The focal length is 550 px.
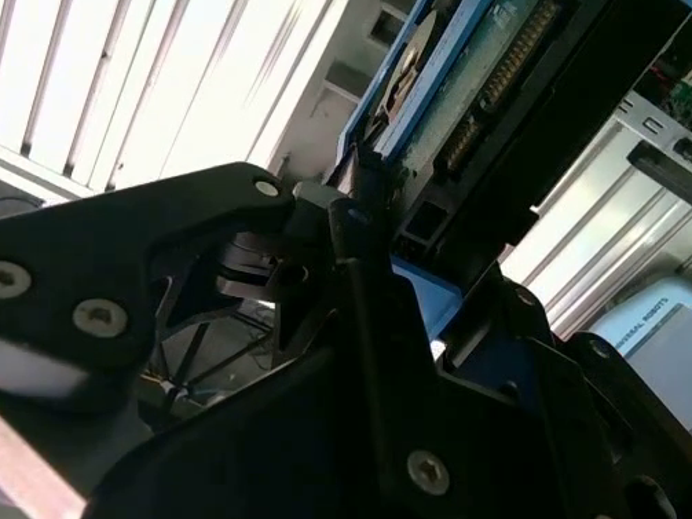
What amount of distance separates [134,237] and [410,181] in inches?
2.62

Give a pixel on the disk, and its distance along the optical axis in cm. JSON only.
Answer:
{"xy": [489, 64], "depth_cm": 11.2}

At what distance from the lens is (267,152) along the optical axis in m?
0.496

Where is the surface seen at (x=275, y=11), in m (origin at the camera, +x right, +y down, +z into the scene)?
(-0.055, -0.196, 0.428)

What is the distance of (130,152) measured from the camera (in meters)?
0.508

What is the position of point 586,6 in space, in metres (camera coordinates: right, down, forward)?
(0.045, -0.047, 0.097)

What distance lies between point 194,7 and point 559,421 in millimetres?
442

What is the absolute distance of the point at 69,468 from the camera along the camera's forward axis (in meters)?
0.063

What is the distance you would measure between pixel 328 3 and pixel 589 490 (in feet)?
1.378

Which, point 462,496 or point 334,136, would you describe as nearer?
point 462,496

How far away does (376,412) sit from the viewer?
0.070 meters

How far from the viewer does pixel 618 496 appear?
2.97 inches

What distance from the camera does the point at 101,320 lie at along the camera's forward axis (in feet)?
0.232

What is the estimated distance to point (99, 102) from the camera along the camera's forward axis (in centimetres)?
48.4

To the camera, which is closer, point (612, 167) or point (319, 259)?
point (319, 259)

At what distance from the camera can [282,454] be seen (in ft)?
0.222

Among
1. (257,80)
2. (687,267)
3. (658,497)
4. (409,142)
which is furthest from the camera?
(687,267)

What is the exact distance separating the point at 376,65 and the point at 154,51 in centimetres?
18.5
